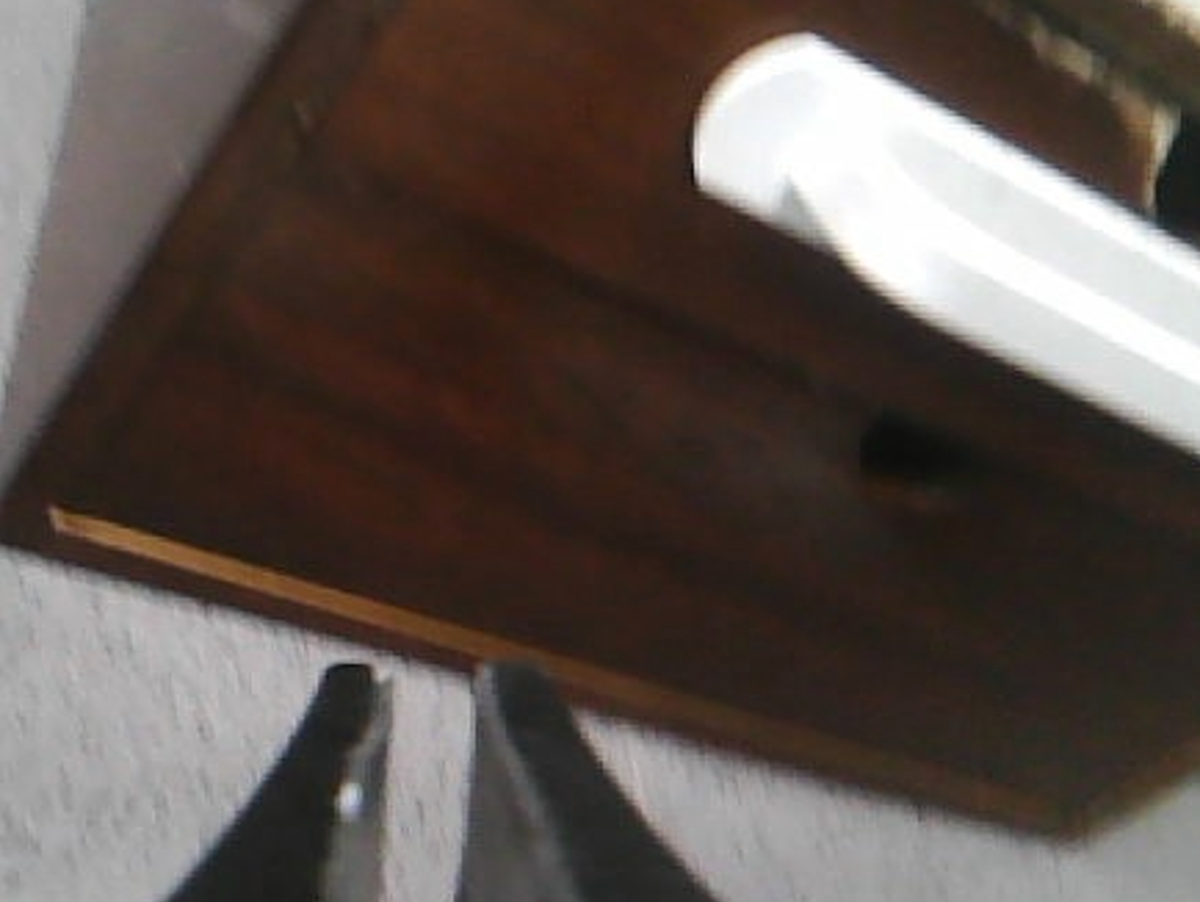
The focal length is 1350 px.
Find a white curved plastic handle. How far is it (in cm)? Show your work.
Pixel: (958, 228)
Edges: (989, 351), (1081, 187)
Size in the image = sqrt((1081 - 989)^2 + (351 - 187)^2) = 188 px
True size: about 3.3 cm
Depth = focal length * true size / size in the image = 1350 * 3.3 / 188 = 23.7 cm
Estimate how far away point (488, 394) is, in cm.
25.5
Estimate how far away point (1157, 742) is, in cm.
37.2
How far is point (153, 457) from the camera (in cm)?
25.6
